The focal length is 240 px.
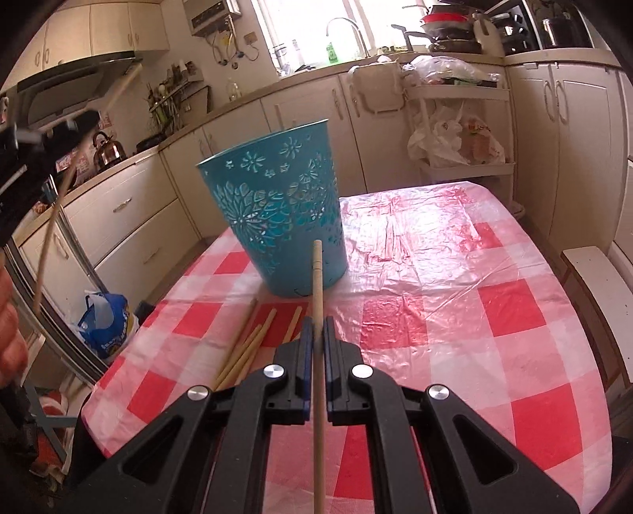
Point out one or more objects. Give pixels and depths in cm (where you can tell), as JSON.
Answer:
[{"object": "blue bag", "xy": [105, 320]}, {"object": "red-and-white checked table", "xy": [494, 316], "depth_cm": 16.0}, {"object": "pale bench", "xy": [597, 292]}, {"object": "basket", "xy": [276, 221], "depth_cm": 19.7}, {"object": "white cart", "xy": [463, 131]}]

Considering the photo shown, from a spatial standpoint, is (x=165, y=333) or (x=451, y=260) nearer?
(x=451, y=260)

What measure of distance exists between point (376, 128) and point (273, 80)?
35.72 inches

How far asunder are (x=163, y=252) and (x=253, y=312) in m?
1.286

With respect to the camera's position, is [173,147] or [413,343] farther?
[173,147]

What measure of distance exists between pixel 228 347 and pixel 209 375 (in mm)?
35

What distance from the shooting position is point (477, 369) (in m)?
0.132

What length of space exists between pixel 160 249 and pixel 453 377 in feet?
4.833

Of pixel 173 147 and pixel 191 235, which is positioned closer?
pixel 173 147

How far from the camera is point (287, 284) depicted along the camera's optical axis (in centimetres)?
24.4

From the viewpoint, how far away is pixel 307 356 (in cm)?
8.8

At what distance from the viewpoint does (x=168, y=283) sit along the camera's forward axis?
125.2 centimetres

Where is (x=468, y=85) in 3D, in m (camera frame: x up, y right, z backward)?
(0.553, 0.463, -0.484)

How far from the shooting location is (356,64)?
72.2 cm

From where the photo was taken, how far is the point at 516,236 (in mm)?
219

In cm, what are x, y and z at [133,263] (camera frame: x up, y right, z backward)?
(0.5, -97.4, -101.8)

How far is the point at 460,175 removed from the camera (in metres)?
0.687

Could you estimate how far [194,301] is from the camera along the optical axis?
297 mm
